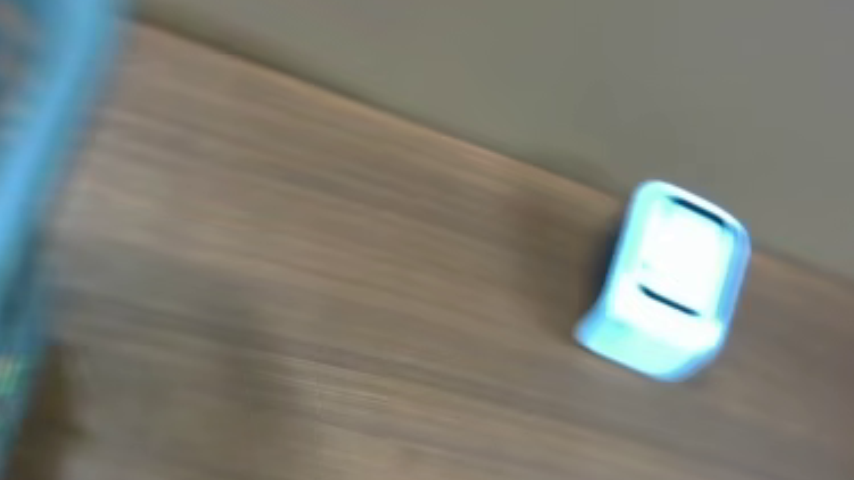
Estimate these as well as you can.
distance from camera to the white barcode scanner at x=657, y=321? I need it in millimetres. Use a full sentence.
The z-distance from the camera to the white barcode scanner at x=657, y=321 is 541 millimetres.
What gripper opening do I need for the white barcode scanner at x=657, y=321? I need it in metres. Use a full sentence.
The width of the white barcode scanner at x=657, y=321 is 0.101 metres.
